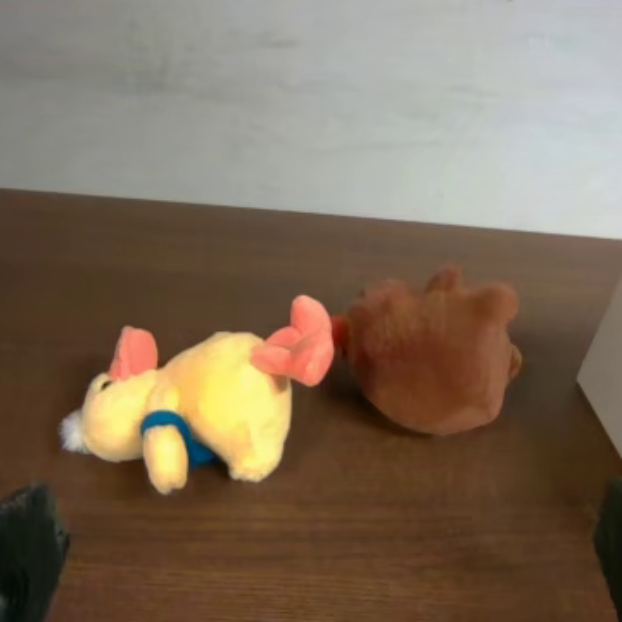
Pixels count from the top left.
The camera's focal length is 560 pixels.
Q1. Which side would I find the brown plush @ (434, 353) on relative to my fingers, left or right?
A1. right

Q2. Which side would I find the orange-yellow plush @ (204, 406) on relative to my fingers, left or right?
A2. left

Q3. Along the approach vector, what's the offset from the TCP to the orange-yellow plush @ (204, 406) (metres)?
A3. 0.161 m

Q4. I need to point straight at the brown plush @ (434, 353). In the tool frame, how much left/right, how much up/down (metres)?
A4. 0.057 m to the right; 0.092 m down

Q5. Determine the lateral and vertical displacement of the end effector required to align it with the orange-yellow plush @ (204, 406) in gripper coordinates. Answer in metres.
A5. 0.066 m to the left; 0.094 m down

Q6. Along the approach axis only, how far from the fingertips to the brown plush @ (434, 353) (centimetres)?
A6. 21.1 cm

